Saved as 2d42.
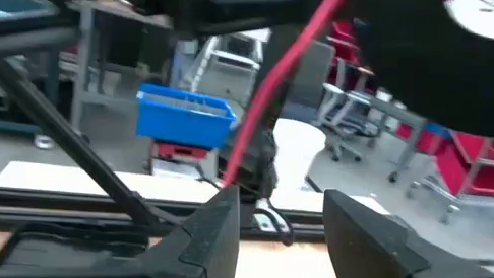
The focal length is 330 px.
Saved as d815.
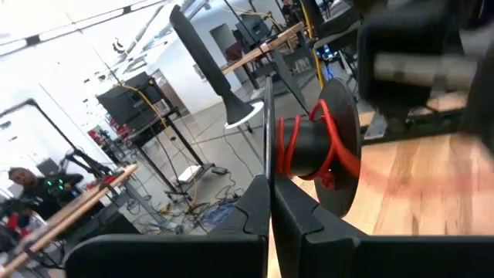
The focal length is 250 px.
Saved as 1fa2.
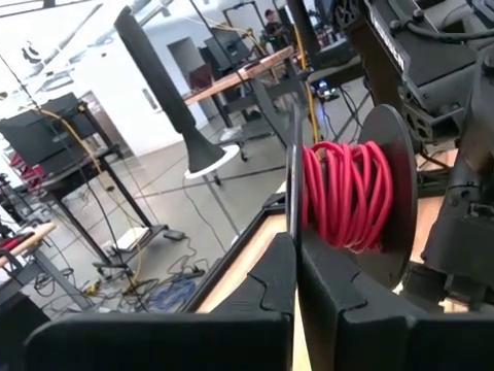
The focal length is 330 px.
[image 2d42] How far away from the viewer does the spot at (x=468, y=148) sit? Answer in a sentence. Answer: The camera is separated from the spot at (x=468, y=148) by 2.63 m.
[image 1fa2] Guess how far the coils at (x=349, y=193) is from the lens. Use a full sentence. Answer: The distance between the camera and the coils at (x=349, y=193) comes out to 0.13 m.
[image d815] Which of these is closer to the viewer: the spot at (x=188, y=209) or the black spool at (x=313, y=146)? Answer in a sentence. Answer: Between the spot at (x=188, y=209) and the black spool at (x=313, y=146), the one closer to the camera is the black spool at (x=313, y=146).
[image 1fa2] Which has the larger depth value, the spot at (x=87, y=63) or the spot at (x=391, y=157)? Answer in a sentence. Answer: Between the spot at (x=87, y=63) and the spot at (x=391, y=157), the more distant from the lens is the spot at (x=87, y=63).
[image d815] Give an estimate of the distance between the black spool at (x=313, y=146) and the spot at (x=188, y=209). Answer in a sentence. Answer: The black spool at (x=313, y=146) and the spot at (x=188, y=209) sit about 2.77 m from each other.
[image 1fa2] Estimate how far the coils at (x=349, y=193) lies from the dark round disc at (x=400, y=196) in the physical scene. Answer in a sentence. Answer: distance from the dark round disc at (x=400, y=196) to the coils at (x=349, y=193) is roughly 0.02 m
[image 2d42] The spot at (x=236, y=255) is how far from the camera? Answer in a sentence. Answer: The distance from the camera to the spot at (x=236, y=255) is 0.09 m.
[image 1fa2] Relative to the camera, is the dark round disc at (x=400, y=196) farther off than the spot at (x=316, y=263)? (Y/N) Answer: Y
